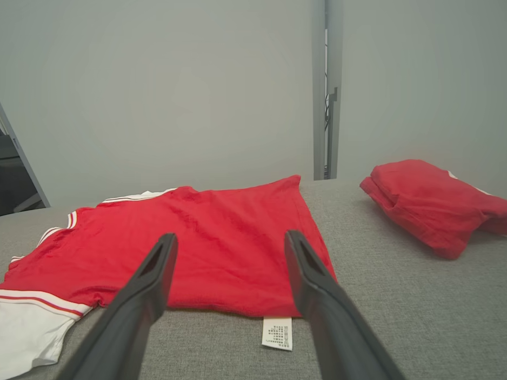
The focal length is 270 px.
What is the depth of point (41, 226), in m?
0.504
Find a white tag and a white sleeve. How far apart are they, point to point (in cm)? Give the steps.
White tag: pixel (277, 335), depth ≈ 22.7 cm
White sleeve: pixel (17, 337), depth ≈ 26.4 cm
Difference in the image plane ≈ 25.5 cm
Depth difference = 26.4 − 22.7 = 3.7 cm
Distance = √(difference in the image plane² + depth difference²) = √(25.5² + 3.7²) = 25.8 cm
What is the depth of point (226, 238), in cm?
34.4
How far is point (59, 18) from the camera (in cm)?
70.3
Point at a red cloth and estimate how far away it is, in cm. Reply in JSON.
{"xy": [435, 206], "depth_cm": 27.7}
